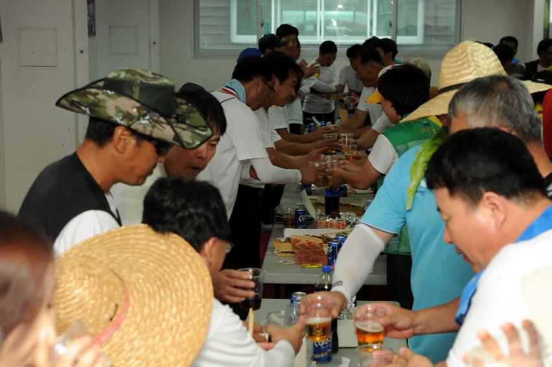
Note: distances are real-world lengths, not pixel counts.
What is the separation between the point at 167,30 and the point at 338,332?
10289 millimetres

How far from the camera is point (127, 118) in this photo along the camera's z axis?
6.78ft

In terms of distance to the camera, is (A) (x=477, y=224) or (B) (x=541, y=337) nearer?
(B) (x=541, y=337)

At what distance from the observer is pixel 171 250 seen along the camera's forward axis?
1729mm

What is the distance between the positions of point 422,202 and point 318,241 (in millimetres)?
1247

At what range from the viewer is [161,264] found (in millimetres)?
1666

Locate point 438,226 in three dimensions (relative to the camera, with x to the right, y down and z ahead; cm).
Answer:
(54, 14, 236)

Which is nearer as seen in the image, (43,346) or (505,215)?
(43,346)

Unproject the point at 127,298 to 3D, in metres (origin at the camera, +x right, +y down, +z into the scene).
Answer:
(-0.31, 0.24, 1.49)

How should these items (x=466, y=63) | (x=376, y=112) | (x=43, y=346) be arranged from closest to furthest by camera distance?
1. (x=43, y=346)
2. (x=466, y=63)
3. (x=376, y=112)

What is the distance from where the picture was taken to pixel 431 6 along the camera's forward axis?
1213cm

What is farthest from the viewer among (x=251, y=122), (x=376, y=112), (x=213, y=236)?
(x=376, y=112)

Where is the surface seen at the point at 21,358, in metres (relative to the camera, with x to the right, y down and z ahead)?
(-0.41, 0.28, 1.15)

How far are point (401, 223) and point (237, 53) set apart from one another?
1008cm

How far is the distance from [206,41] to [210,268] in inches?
422

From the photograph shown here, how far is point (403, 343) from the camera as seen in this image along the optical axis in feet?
8.43

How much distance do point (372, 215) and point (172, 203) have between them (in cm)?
91

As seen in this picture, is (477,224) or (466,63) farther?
(466,63)

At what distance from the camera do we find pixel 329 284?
276cm

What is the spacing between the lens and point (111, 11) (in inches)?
392

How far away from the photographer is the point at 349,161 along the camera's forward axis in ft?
15.9

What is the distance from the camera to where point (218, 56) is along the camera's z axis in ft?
40.0

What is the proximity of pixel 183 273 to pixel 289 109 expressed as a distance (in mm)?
6929
